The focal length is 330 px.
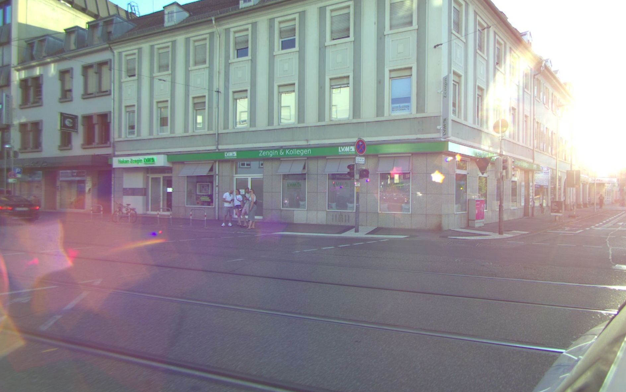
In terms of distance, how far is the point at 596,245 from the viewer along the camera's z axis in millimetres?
10762

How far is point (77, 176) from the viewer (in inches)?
958

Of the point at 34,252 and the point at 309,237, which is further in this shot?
the point at 309,237

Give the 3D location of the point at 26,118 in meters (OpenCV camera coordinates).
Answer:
(-22.80, -5.93, 25.91)

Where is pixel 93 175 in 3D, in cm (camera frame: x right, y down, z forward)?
(-1544, -138, 2302)

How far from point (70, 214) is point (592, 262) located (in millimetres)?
26449

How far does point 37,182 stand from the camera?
26216mm

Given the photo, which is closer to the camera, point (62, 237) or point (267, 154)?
point (62, 237)

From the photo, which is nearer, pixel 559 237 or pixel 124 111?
pixel 559 237

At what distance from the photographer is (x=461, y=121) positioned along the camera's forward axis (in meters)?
15.5

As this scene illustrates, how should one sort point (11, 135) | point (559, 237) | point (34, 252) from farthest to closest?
1. point (11, 135)
2. point (559, 237)
3. point (34, 252)

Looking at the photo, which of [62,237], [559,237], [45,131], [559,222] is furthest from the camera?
[45,131]

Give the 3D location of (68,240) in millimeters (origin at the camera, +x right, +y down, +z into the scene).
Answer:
(-7504, 1298, 10044)

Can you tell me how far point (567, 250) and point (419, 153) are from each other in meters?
6.53

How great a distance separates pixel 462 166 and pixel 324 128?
23.1ft

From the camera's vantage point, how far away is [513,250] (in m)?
9.30

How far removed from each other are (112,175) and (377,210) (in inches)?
696

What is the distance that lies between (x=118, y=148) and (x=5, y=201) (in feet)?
25.2

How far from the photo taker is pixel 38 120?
82.5ft

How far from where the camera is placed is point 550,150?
91.3 ft

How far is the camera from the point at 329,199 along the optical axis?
16.2 metres

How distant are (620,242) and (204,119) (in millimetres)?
19565

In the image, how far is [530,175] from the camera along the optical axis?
24.0 metres
